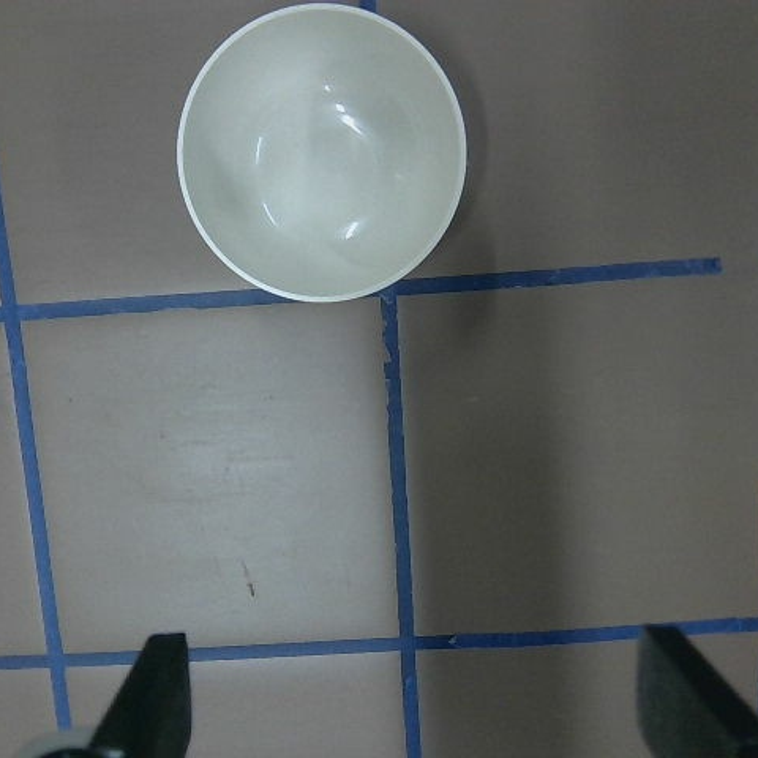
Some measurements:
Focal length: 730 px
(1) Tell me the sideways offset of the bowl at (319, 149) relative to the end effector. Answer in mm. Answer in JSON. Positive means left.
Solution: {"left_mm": 34}
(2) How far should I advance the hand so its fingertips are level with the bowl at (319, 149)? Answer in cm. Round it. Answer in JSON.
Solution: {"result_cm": 30}
